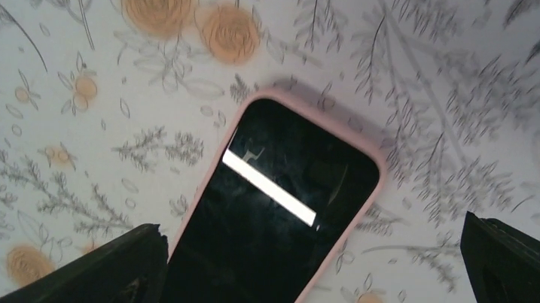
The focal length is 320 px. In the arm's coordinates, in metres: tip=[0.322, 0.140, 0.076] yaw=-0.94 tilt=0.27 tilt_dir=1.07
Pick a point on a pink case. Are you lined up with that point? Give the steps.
Pink case: at (293, 103)
Spot straight below the gripper: (336, 175)
Offset right in the image ≈ -0.021 m
Offset up in the image ≈ 0.033 m
Image right, in the arm's axes = (cos(yaw), sin(yaw)) = (cos(-0.94), sin(-0.94)) = (0.590, -0.808)
Image up, in the arm's axes = (-sin(yaw), cos(yaw)) = (0.808, 0.590)
Move = offset right × image right + offset up × image up = -0.021 × (0.590, -0.808) + 0.033 × (0.808, 0.590) = (0.014, 0.036) m
Goal = tip + move = (0.322, 0.140) + (0.014, 0.036) = (0.336, 0.176) m
Distance to move = √(0.014² + 0.036²) = 0.039 m
Lined up (within 0.02 m)? 0.039 ≥ 0.02, so no
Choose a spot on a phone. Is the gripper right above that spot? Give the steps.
Phone: at (293, 180)
Spot straight below the gripper: (336, 175)
Offset right in the image ≈ -0.021 m
Offset up in the image ≈ -0.003 m
Image right, in the arm's axes = (cos(yaw), sin(yaw)) = (cos(-0.94), sin(-0.94)) = (0.590, -0.808)
Image up, in the arm's axes = (-sin(yaw), cos(yaw)) = (0.808, 0.590)
Move = offset right × image right + offset up × image up = -0.021 × (0.590, -0.808) + (-0.003) × (0.808, 0.590) = (-0.015, 0.015) m
Goal = tip + move = (0.322, 0.140) + (-0.015, 0.015) = (0.307, 0.155) m
Distance to move = √((-0.015)² + 0.015²) = 0.021 m
Lined up (within 0.02 m)? 0.021 ≥ 0.02, so no
